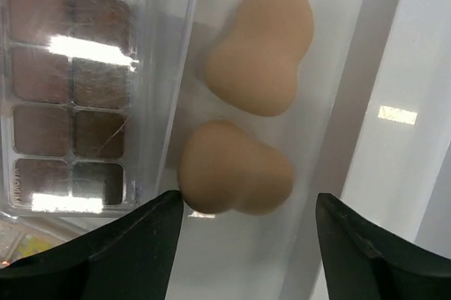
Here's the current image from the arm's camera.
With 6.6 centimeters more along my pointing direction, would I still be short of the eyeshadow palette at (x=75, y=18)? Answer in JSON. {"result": false}
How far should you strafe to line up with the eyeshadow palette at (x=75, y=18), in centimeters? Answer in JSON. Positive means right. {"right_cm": -6.2}
